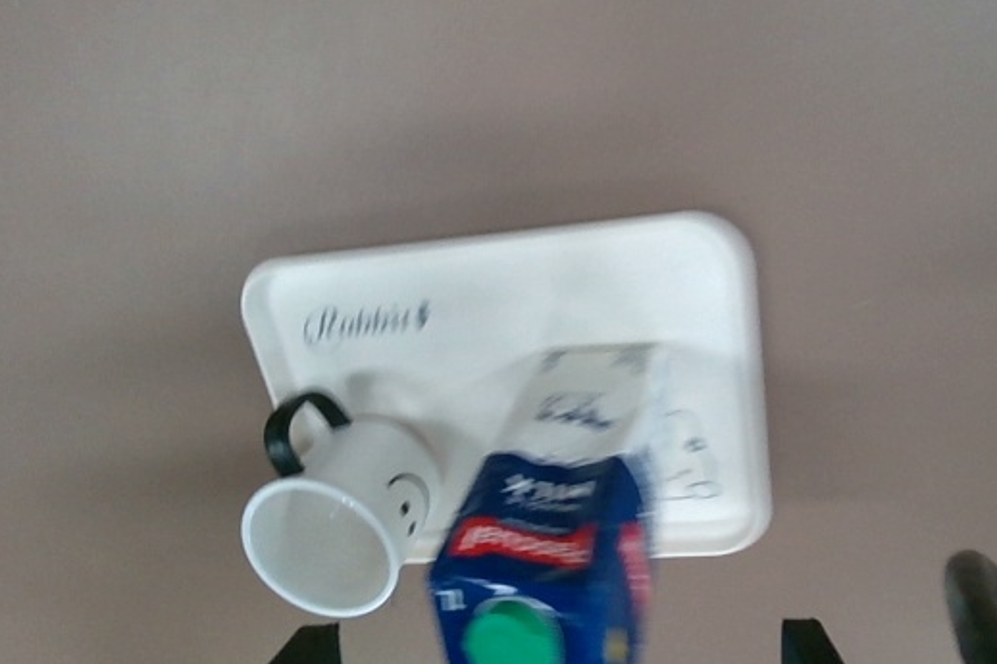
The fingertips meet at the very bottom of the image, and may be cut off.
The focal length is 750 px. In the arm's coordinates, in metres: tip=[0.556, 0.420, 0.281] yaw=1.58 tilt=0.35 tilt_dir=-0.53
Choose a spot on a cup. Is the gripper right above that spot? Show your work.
Cup: pixel (330, 530)
Going straight down, the gripper lands at: (678, 269)
Offset right in the picture: about -0.216 m
Offset up in the picture: about -0.170 m
Picture right, in the arm's axes = (cos(yaw), sin(yaw)) = (cos(1.58), sin(1.58)) = (-0.009, 1.000)
Picture up, in the arm's axes = (-sin(yaw), cos(yaw)) = (-1.000, -0.009)
Move = offset right * picture right + offset up * picture up = -0.216 * (-0.009, 1.000) + (-0.170) * (-1.000, -0.009) = (0.172, -0.214) m
Target = tip + move = (0.556, 0.420) + (0.172, -0.214) = (0.728, 0.206) m
Distance to move = sqrt(0.172^2 + (-0.214)^2) = 0.275 m
Lined up (within 0.02 m)? 0.275 >= 0.02, so no
